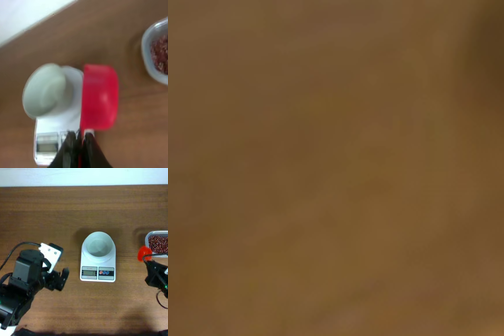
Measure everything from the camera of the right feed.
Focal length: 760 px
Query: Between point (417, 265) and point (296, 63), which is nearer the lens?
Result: point (417, 265)
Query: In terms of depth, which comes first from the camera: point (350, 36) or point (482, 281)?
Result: point (482, 281)
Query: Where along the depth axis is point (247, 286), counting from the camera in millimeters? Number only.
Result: 389
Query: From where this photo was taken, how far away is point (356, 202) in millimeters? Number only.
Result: 389
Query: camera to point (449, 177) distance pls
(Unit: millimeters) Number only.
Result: 379
